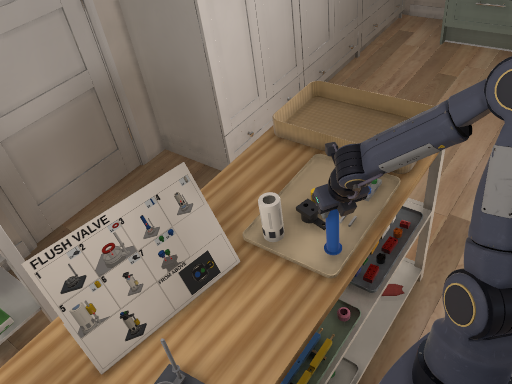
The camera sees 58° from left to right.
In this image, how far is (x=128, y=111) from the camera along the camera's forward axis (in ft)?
8.986

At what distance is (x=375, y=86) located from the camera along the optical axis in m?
3.351

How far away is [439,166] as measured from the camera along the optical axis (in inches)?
63.97

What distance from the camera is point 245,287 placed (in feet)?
3.795

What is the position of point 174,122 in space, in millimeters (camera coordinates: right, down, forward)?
(-496, -423, 2826)

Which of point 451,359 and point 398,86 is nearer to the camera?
point 451,359

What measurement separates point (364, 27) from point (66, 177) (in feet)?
8.055

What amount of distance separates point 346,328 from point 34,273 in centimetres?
91.3

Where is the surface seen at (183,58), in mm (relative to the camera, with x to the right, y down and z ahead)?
(-377, -694, 2413)

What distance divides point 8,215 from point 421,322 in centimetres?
201.7

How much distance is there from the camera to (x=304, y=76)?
3.097 meters

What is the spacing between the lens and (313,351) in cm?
138.1

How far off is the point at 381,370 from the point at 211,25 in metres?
1.705

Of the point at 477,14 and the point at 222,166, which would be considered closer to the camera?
the point at 222,166

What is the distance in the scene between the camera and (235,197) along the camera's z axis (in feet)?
4.645

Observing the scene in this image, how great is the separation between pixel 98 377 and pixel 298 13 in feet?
7.865

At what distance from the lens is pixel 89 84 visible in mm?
2489

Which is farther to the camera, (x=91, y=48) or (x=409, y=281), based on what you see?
(x=91, y=48)

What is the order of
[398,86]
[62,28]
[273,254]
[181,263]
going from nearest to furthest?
[181,263] → [273,254] → [62,28] → [398,86]

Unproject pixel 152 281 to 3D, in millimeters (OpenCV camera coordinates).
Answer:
(-243, 210, 1088)

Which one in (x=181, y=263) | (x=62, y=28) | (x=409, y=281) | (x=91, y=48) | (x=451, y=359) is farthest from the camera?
(x=91, y=48)

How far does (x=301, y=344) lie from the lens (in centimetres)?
102.2

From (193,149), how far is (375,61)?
5.581 ft
